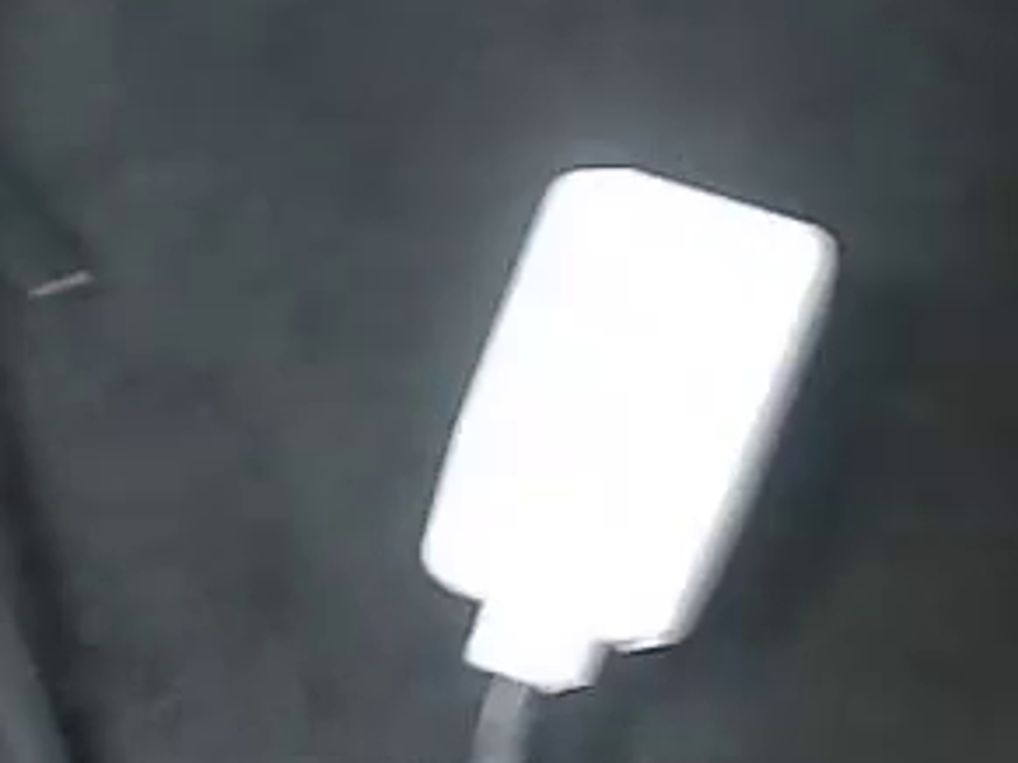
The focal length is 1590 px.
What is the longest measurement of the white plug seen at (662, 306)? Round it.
6 centimetres.

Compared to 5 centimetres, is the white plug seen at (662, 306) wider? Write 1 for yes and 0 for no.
0

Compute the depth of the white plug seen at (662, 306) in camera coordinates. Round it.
17 centimetres.

